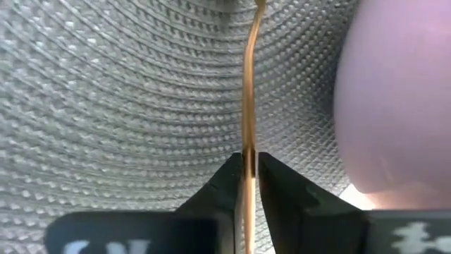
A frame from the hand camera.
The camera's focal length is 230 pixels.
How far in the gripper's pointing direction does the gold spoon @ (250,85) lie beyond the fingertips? That'd be 1.4 centimetres.
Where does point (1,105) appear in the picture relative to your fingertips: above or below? In the picture, point (1,105) is above the fingertips.
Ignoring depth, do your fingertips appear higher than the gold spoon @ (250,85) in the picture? No.
